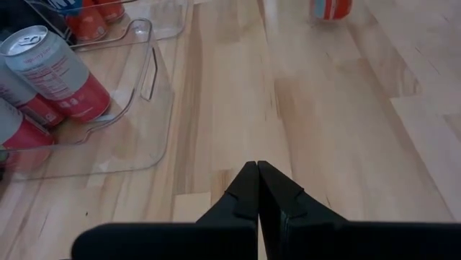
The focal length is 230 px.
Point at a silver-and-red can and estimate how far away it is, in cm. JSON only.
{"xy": [40, 58], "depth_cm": 26.4}
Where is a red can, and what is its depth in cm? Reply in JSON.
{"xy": [18, 93], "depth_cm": 29.2}
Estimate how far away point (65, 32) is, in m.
0.450
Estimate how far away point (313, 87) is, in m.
0.327
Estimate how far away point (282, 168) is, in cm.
26.7
